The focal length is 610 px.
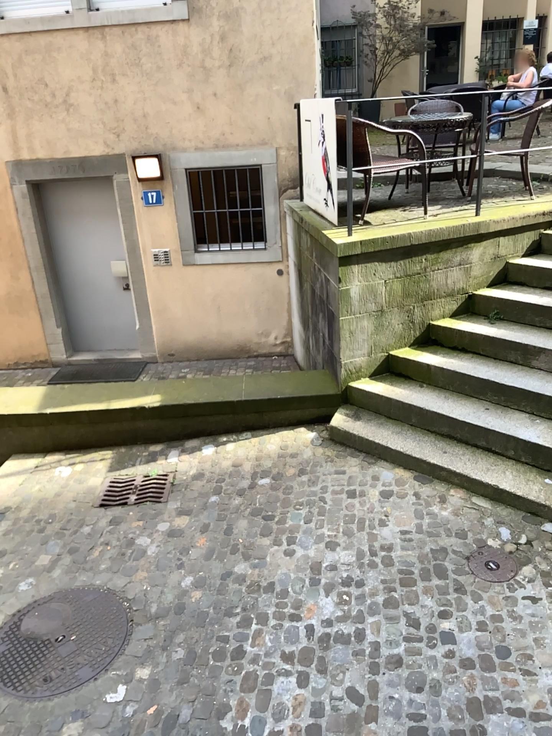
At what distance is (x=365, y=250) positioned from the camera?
453cm

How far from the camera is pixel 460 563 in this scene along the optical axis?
11.0ft

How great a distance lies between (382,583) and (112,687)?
4.71ft

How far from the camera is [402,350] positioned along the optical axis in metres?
4.83

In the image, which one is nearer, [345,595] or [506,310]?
[345,595]

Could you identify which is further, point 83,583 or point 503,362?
point 503,362

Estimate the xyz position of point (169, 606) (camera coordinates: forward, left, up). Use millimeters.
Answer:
(3295, 564, -1323)

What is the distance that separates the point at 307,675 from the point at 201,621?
0.66 metres

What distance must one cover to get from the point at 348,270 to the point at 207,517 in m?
2.04

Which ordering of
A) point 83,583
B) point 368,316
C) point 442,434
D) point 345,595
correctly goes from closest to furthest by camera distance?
1. point 345,595
2. point 83,583
3. point 442,434
4. point 368,316

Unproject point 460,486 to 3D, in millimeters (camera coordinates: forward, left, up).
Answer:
(3965, -1196, -813)

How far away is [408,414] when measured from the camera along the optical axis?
4508 mm

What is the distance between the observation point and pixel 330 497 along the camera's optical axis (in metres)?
4.06

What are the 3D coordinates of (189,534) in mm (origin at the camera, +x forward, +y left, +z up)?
(3857, 534, -1098)

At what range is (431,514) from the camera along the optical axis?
148 inches

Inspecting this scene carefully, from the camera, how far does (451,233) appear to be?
15.4ft

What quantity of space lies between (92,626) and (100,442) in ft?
6.30

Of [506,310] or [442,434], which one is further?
[506,310]

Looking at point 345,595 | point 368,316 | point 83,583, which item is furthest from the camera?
point 368,316

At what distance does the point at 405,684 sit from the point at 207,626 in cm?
102

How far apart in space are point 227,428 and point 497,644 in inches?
103

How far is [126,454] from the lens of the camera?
483cm

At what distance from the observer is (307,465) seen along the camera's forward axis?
4430 mm
